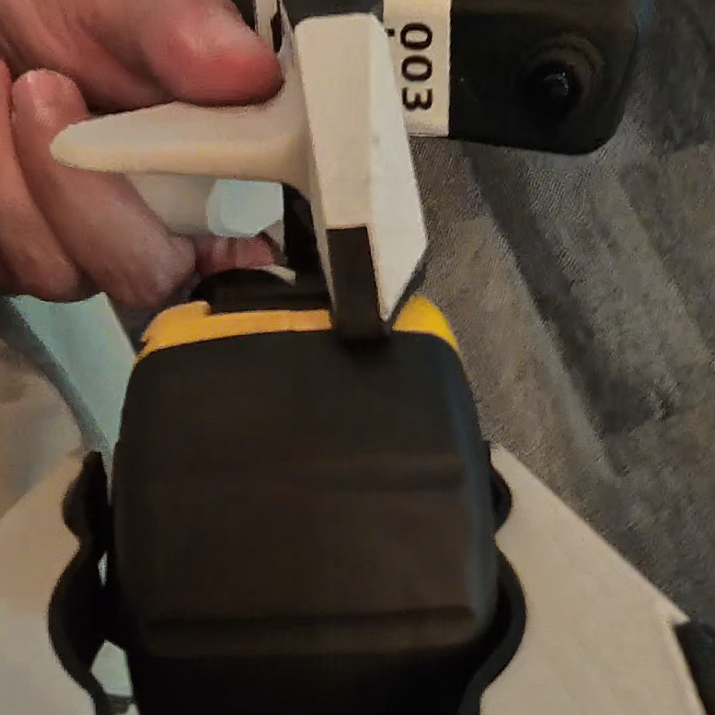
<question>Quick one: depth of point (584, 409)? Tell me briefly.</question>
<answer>Its depth is about 135.5 centimeters.</answer>
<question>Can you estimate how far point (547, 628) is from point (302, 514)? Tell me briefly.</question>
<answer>Estimated: 3.3 centimeters.</answer>
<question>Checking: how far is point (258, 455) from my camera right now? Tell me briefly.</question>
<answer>Maybe 9.5 centimeters.</answer>
